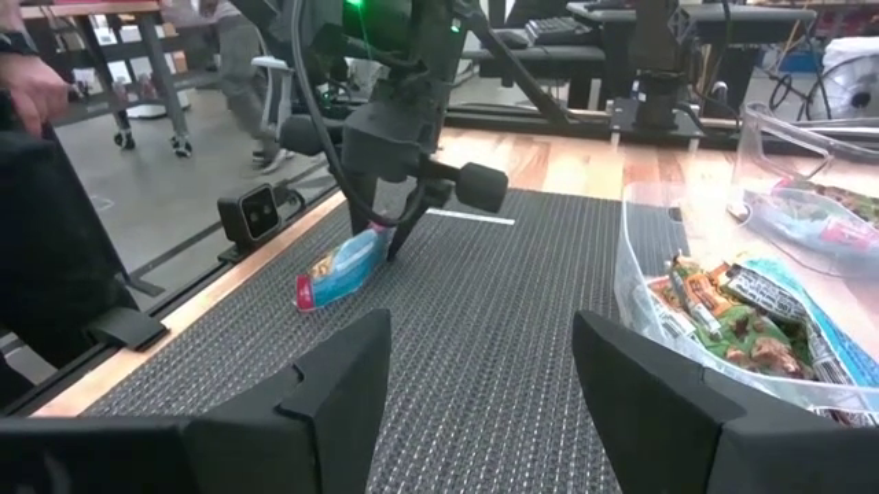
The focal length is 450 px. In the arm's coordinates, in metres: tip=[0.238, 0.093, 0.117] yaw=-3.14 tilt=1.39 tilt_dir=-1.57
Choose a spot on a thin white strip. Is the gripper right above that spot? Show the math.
Thin white strip: at (508, 221)
Spot straight below the gripper: below the picture
Gap right in the picture ≈ 0.058 m
Gap up in the picture ≈ 0.330 m
Picture right, in the arm's axes = (cos(yaw), sin(yaw)) = (cos(-3.14), sin(-3.14)) = (-1.000, -0.002)
Picture up, in the arm's axes = (-sin(yaw), cos(yaw)) = (0.002, -1.000)
Move = gap right × picture right + gap up × picture up = 0.058 × (-1.000, -0.002) + 0.330 × (0.002, -1.000) = (-0.057, -0.330) m
Goal = tip + move = (0.238, 0.093) + (-0.057, -0.330) = (0.181, -0.237) m
Distance to move = √((-0.057)² + (-0.330)²) = 0.335 m
Lined up (within 0.02 m)? 0.335 ≥ 0.02, so no
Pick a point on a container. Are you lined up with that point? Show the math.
Container: at (657, 212)
Spot straight below the gripper: below the picture
Gap right in the picture ≈ 0.216 m
Gap up in the picture ≈ 0.343 m
Picture right, in the arm's axes = (cos(yaw), sin(yaw)) = (cos(-3.14), sin(-3.14)) = (-1.000, -0.002)
Picture up, in the arm's axes = (-sin(yaw), cos(yaw)) = (0.002, -1.000)
Move = gap right × picture right + gap up × picture up = 0.216 × (-1.000, -0.002) + 0.343 × (0.002, -1.000) = (-0.215, -0.343) m
Goal = tip + move = (0.238, 0.093) + (-0.215, -0.343) = (0.023, -0.250) m
Distance to move = √((-0.215)² + (-0.343)²) = 0.405 m
Lined up (within 0.02 m)? 0.405 ≥ 0.02, so no
